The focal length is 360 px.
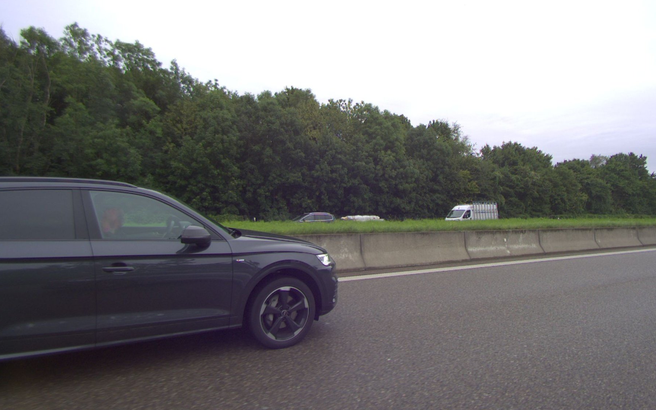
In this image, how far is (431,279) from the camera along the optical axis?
23.0 feet

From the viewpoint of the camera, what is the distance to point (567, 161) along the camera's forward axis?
3024 inches

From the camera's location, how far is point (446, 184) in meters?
50.2

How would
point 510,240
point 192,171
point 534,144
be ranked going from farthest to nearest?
point 534,144
point 192,171
point 510,240

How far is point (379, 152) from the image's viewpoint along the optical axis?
4379 cm

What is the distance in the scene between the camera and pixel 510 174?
58404 mm

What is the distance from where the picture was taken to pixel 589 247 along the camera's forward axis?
1277 cm

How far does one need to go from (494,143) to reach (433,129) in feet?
57.7

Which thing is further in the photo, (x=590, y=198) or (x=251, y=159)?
(x=590, y=198)

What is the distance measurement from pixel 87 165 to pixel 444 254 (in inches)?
1332

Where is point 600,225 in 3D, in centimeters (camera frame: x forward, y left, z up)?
(1381, -1071, -79)

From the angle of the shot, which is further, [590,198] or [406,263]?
[590,198]

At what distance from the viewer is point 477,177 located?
175 ft

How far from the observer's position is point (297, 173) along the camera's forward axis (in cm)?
3922

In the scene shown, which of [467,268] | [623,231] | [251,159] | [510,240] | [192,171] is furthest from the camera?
[251,159]

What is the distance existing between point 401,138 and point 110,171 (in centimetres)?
3307

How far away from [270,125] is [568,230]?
29732mm

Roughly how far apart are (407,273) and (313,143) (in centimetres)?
3364

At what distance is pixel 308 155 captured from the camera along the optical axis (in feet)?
134

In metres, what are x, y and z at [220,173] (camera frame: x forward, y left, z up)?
(36.41, 10.74, 3.04)

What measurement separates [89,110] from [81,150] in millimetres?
3549

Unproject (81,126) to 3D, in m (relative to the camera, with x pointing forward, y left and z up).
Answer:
(30.93, 20.81, 6.37)

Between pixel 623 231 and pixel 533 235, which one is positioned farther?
pixel 623 231
